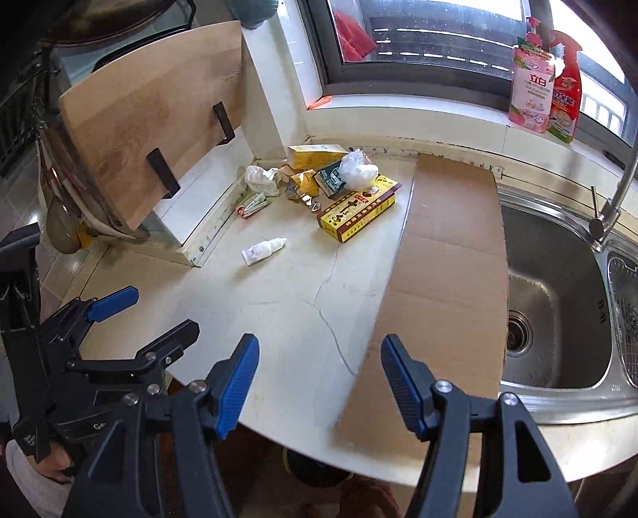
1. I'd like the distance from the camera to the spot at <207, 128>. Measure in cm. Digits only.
32.1
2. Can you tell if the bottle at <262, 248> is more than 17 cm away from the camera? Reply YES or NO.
YES
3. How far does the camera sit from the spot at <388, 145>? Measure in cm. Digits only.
46.2
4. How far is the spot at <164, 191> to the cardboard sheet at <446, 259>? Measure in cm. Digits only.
41.9
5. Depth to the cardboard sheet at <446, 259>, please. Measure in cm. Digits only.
29.8
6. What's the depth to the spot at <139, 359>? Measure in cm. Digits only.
10.6
